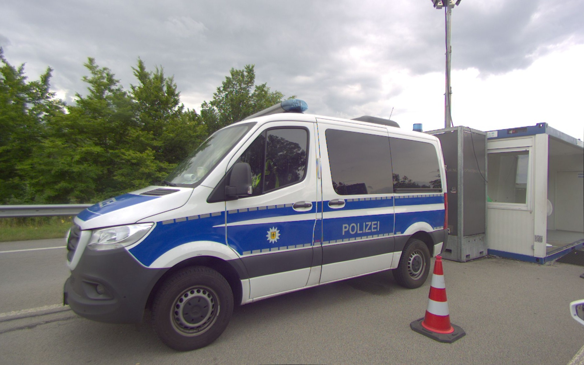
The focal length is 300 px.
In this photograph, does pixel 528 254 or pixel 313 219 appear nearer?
pixel 313 219

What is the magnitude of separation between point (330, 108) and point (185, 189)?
1.95 m

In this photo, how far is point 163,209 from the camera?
102 inches

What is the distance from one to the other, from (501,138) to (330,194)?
17.7 ft

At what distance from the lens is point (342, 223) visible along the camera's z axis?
12.0 feet

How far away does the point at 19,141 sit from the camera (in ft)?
41.1

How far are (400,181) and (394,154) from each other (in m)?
0.80

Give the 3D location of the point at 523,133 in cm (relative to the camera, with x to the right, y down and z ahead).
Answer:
(489, -105, 638)

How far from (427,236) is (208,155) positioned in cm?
364

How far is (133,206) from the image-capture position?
2545mm

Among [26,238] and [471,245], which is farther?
[26,238]

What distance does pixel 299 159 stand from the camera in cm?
363

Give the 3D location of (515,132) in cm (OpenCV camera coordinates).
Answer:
(476, -107, 645)

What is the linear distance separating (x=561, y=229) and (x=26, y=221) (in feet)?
58.7

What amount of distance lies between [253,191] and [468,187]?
15.3 ft

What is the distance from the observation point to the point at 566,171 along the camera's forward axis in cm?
1034

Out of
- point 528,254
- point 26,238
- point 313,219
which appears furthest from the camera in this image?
point 26,238

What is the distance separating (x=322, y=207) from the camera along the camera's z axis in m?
3.47

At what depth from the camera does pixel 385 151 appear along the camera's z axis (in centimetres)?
409

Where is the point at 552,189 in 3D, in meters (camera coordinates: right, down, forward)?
(9.16, 0.16, 10.61)

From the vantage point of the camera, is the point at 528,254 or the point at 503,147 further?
the point at 503,147

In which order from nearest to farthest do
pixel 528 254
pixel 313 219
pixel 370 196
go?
pixel 313 219, pixel 370 196, pixel 528 254

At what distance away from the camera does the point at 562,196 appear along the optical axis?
1042 centimetres
